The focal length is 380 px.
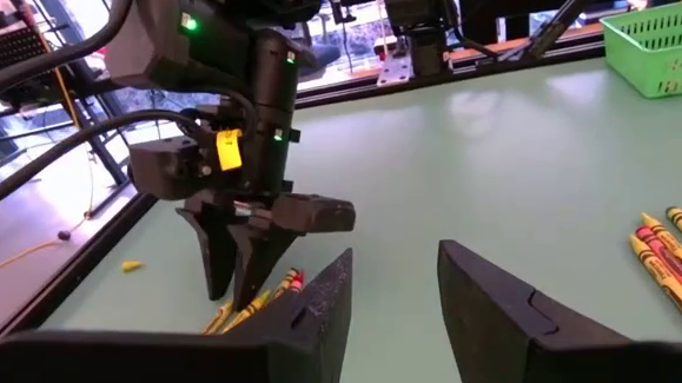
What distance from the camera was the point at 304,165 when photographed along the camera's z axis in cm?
47.1

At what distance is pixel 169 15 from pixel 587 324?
0.725 feet

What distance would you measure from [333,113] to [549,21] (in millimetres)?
321

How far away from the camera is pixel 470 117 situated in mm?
462

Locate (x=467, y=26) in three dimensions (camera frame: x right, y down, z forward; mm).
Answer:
(280, -366, 836)

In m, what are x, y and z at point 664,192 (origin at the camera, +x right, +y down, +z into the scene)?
(0.249, 0.001, 0.284)

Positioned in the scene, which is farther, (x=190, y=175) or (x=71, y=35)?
(x=71, y=35)

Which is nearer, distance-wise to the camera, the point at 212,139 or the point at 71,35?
the point at 212,139

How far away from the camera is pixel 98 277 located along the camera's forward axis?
0.388 m

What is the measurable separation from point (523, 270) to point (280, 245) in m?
0.171

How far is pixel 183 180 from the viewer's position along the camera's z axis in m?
0.229

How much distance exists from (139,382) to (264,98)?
0.777 ft

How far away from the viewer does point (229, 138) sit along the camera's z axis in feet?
0.810

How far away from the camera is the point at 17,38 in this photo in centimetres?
179.1

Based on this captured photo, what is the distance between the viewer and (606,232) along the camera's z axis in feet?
0.879

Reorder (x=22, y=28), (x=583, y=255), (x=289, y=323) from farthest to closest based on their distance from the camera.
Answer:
(x=22, y=28) → (x=583, y=255) → (x=289, y=323)

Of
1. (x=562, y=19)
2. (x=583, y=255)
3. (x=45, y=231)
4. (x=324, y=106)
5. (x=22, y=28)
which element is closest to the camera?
(x=583, y=255)

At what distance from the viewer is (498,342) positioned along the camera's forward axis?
0.218 feet

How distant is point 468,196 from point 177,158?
0.243 metres

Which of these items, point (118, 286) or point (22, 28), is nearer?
point (118, 286)

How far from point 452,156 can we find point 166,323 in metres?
0.311

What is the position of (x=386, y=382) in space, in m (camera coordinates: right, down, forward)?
(0.027, 0.111, 0.220)

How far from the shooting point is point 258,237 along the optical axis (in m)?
0.265
